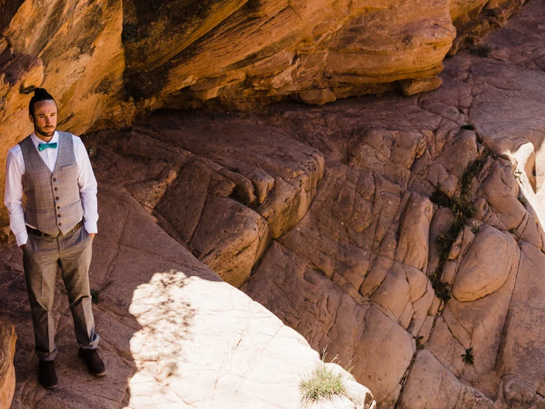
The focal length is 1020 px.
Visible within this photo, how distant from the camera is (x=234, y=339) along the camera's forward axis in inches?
292

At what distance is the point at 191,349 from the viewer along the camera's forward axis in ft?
23.8

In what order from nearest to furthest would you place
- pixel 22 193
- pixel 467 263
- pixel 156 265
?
pixel 22 193 < pixel 156 265 < pixel 467 263

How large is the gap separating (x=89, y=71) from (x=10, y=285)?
6.31 feet

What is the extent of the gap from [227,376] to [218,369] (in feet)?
0.28

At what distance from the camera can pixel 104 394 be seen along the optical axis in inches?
267

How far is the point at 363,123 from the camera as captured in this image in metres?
10.4

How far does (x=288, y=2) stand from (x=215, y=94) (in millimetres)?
1209

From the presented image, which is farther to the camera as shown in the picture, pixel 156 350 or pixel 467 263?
pixel 467 263

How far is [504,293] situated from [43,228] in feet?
16.2

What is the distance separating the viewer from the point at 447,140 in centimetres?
1034

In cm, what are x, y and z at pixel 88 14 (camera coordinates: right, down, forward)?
(-141, -148, 801)

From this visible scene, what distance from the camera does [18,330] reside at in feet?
23.6

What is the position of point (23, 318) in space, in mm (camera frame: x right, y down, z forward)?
(-1696, 771, 7323)

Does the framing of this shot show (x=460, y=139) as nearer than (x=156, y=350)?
No

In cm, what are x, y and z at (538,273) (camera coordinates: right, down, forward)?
(258, 68, 975)

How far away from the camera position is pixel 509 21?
12630mm

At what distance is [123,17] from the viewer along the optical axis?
860 cm

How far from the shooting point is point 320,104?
10.6m

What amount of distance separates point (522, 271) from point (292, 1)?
3410 millimetres

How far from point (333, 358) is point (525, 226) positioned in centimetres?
247

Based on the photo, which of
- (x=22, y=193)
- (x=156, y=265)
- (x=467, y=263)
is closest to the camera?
(x=22, y=193)

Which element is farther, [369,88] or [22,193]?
[369,88]
